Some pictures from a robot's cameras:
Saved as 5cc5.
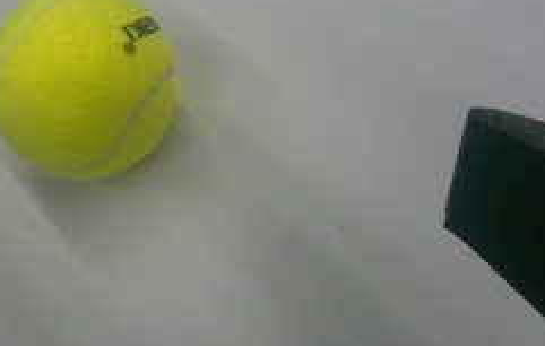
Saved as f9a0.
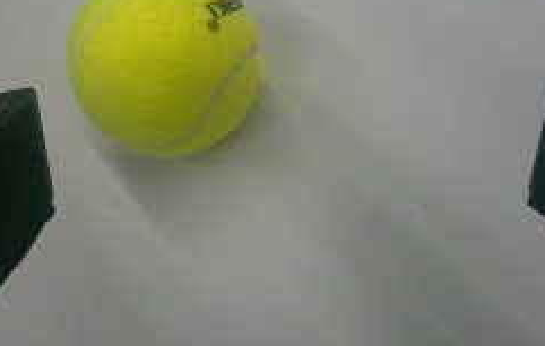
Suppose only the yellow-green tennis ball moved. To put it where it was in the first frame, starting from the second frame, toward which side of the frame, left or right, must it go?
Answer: left
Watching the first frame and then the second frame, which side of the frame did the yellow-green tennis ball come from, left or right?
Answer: left
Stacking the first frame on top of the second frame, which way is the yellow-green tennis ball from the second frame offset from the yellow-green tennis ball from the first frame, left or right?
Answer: right
